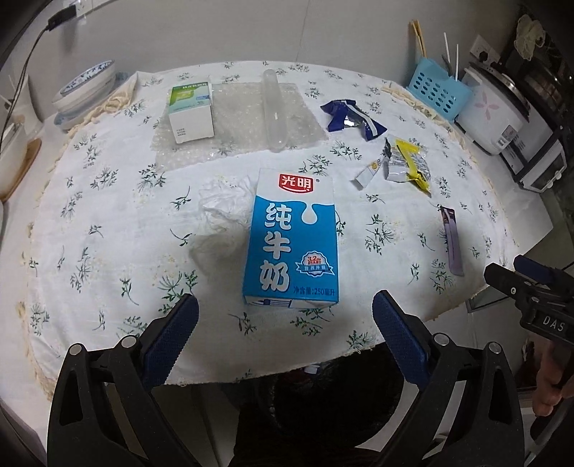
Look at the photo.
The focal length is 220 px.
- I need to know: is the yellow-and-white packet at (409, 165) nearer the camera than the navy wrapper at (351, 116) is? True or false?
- True.
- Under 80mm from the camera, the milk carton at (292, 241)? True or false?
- False.
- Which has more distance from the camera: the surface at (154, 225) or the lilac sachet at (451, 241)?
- The lilac sachet at (451, 241).
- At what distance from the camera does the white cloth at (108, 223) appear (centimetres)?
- 18.2cm.
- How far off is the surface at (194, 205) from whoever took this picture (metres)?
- 0.206m.
